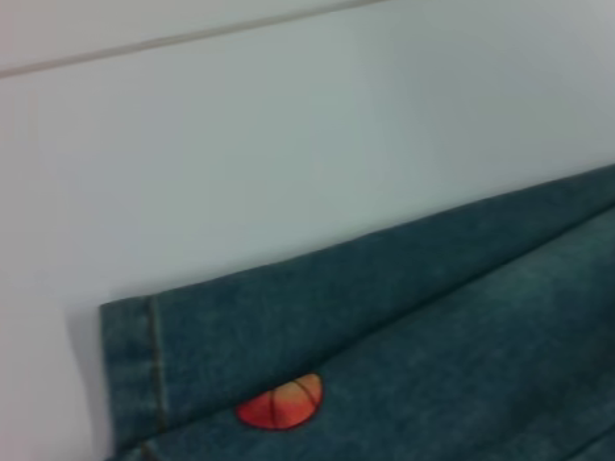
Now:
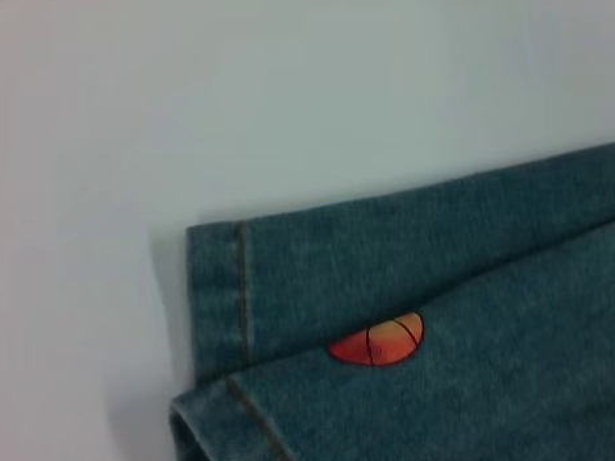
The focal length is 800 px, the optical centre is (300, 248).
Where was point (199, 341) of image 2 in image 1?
[116, 411]
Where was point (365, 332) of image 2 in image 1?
[269, 395]
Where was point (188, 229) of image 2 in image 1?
[101, 307]
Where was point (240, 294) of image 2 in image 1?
[153, 363]
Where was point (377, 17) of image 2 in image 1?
[270, 96]
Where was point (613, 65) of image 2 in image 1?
[482, 128]
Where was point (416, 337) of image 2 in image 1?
[316, 399]
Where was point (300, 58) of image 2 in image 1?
[201, 137]
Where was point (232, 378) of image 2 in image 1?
[147, 446]
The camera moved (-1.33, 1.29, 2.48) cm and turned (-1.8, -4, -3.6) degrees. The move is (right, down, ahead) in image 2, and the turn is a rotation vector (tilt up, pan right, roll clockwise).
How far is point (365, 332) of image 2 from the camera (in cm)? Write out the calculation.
In image 1: (269, 395)
Lens distortion: small
Corrected for the turn = (269, 395) rotated by (1.8, 4, 3.6) degrees = (317, 369)
Parallax in x = 317 - 365 = -48 px
Pixels from centre = 317 - 300 = 17 px
Depth = (focal length * move right - pixels from centre * move ahead) / parallax = (800 * (-1.33) - 17 * 2.48) / (-48) = (-1064 - 42.16) / (-48) = -1106.16 / (-48) = 23.0 cm
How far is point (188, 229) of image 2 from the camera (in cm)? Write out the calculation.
In image 1: (101, 307)
Lens distortion: small
Corrected for the turn = (101, 307) rotated by (1.8, 4, 3.6) degrees = (157, 270)
Parallax in y = 270 - 229 = 41 px
Pixels from centre = 270 - 248 = 22 px
Depth = (focal length * move down - pixels from centre * move ahead) / parallax = (800 * 1.29 - 22 * 2.48) / 41 = (1032 - 54.56) / 41 = 977.44 / 41 = 23.8 cm
